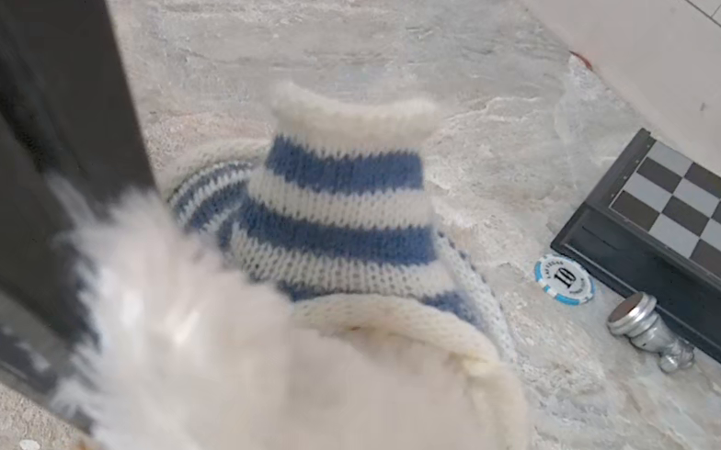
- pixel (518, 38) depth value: 69.4 cm
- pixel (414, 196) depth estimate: 14.1 cm
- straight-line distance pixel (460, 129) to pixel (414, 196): 42.2 cm
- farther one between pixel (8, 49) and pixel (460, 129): pixel (460, 129)
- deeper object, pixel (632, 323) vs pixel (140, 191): pixel (632, 323)
